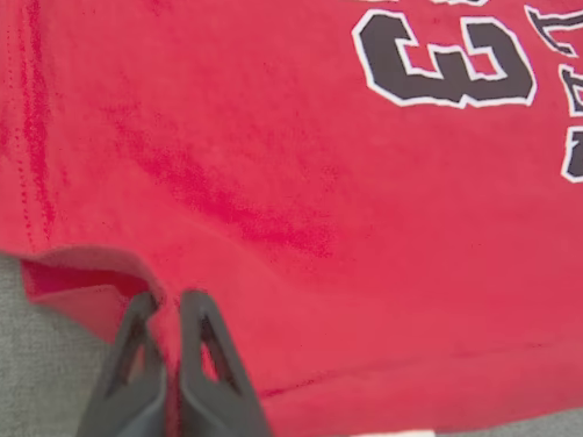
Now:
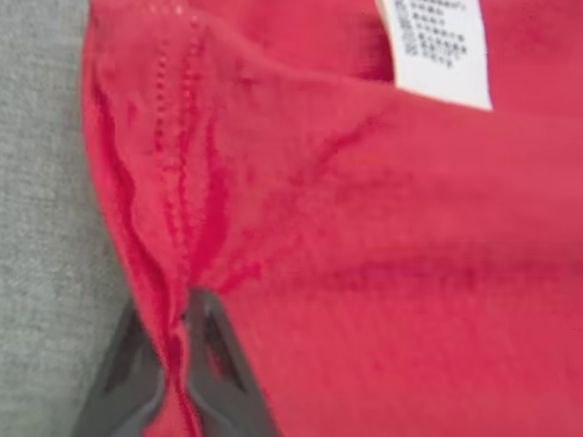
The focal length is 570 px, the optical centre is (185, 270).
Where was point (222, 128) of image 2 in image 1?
[39, 18]
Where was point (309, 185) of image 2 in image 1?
[97, 48]
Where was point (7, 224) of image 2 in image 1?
out of view
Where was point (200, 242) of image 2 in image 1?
[33, 86]
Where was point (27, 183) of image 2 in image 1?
out of view
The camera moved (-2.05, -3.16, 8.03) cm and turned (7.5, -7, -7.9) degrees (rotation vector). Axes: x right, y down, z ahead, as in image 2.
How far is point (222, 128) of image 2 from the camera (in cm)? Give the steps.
In image 1: (39, 18)
Lens distortion: small
Without the rotation = (39, 18) rotated by (-7.5, 7, 7.9) degrees = (145, 95)
Disparity in x = 145 - 222 = -77 px
Pixels from centre = 145 - 185 = -40 px
Depth = (focal length * move right - pixels from centre * move ahead) / disparity = (570 * (-2.05) - (-40) * 8.03) / (-77) = (-1168.5 - (-321.2)) / (-77) = -847.3 / (-77) = 11.0 cm
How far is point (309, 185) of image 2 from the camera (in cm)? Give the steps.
In image 1: (97, 48)
Lens distortion: small
Without the rotation = (97, 48) rotated by (-7.5, 7, 7.9) degrees = (194, 127)
Disparity in x = 194 - 309 = -115 px
Pixels from centre = 194 - 185 = 9 px
Depth = (focal length * move right - pixels from centre * move ahead) / disparity = (570 * (-2.05) - 9 * 8.03) / (-115) = (-1168.5 - 72.27) / (-115) = -1240.77 / (-115) = 10.8 cm
